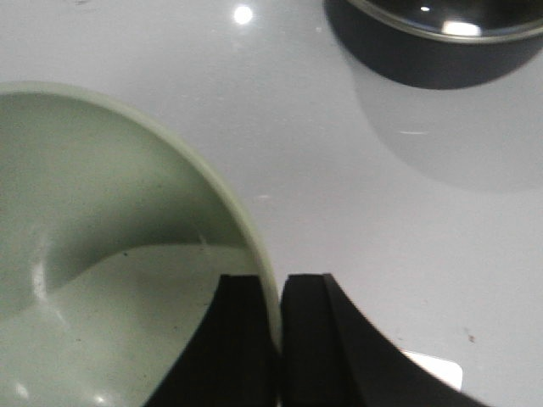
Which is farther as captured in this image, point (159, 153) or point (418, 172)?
point (418, 172)

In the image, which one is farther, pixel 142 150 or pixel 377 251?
pixel 377 251

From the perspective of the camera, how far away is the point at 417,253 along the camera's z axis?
278mm

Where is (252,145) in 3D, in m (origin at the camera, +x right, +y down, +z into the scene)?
(-0.012, -0.035, 0.302)

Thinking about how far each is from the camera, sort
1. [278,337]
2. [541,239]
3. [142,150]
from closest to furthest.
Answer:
[278,337] → [142,150] → [541,239]

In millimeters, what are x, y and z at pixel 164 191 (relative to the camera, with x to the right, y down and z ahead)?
(-38, -1, 153)

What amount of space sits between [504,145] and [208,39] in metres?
0.220

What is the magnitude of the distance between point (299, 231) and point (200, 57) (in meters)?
0.149

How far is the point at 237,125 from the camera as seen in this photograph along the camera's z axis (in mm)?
305

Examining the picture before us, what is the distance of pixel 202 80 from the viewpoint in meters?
0.312

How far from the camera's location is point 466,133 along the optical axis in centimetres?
28.2

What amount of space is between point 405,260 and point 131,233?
18.8 centimetres

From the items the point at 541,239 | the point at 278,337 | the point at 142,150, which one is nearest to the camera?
the point at 278,337

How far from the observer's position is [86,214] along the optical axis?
15.7cm

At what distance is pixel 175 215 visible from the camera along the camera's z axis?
0.156 meters

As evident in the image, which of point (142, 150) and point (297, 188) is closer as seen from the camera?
point (142, 150)

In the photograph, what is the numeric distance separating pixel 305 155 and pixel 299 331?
0.697 ft

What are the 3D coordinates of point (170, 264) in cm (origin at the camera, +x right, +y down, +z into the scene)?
(-3.7, 2.7, 15.9)

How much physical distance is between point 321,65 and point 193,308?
0.207 metres

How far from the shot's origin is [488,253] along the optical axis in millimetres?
271

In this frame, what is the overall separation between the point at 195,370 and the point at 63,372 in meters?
0.104

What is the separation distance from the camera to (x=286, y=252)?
0.291 m

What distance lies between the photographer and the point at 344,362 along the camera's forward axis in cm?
8.0
